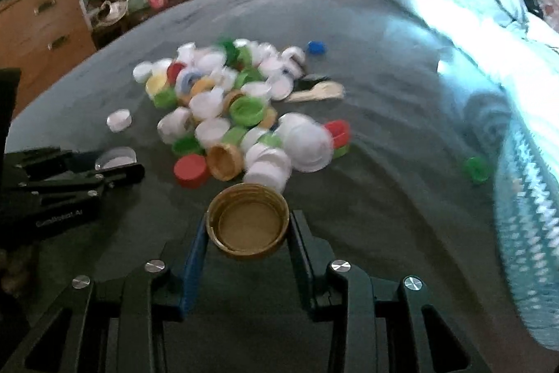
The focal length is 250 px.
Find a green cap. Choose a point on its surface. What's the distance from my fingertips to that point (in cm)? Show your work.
Where the fingertips would meet: pixel (246, 220), depth ~ 12.9 cm
Green cap: pixel (246, 111), depth ~ 20.8 cm
Forward = object depth - fingertip depth = 20.8 - 12.9 = 7.9 cm
Right of the fingertips ~ 0.0 cm
Down from the fingertips ~ -7.0 cm
Straight-line distance = sqrt(forward**2 + right**2 + down**2) = sqrt(7.9**2 + 0.0**2 + (-7.0)**2) = 10.6 cm
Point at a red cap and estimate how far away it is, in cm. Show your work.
Location: (192, 170)
Edge pixels: (186, 155), (196, 188)
Apparent span = sqrt((196 - 186)**2 + (188 - 155)**2) = 34 px
True span ~ 2.8 cm
Distance from the camera = focal length * true span / apparent span = 250 * 2.8 / 34 = 20.6 cm
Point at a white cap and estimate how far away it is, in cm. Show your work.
Location: (210, 131)
Edge pixels: (198, 140), (228, 120)
Apparent span = sqrt((228 - 198)**2 + (140 - 120)**2) = 36 px
True span ~ 3.1 cm
Distance from the camera = focal length * true span / apparent span = 250 * 3.1 / 36 = 21.5 cm
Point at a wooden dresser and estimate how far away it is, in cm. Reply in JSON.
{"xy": [59, 40], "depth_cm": 77.7}
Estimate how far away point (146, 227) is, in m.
0.176
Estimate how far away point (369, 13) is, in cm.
48.3
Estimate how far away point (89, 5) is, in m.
1.022
